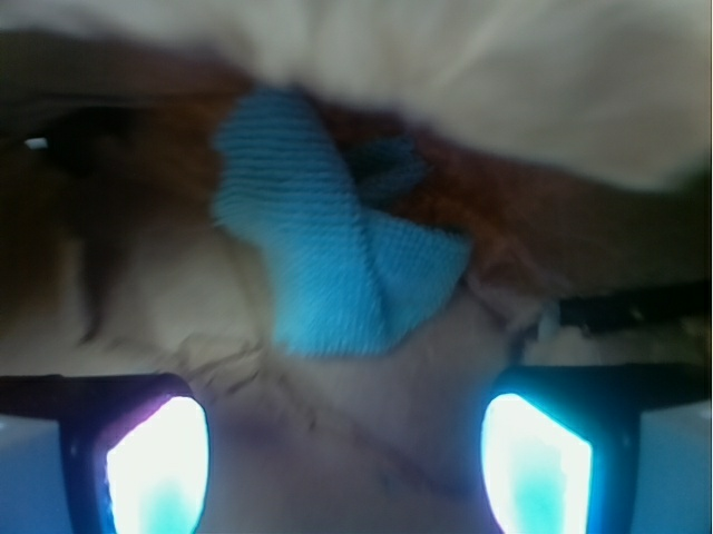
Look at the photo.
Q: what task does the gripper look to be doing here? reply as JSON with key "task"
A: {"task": "picking up a piece of fabric"}
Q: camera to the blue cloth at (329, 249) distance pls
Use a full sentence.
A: Seen from the camera, the blue cloth at (329, 249) lies at a depth of 3.2 in.
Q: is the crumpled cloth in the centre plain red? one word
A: Blue
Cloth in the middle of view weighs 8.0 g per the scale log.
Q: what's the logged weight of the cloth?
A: The cloth's logged weight is 8.0 g.
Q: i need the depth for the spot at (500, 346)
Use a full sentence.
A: Seen from the camera, the spot at (500, 346) lies at a depth of 4.1 in.
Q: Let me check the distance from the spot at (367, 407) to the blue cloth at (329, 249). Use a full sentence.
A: In the real scene, the spot at (367, 407) and the blue cloth at (329, 249) are separated by 1.9 in, point to point.
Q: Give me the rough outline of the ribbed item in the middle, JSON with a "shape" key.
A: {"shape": "irregular, folded"}
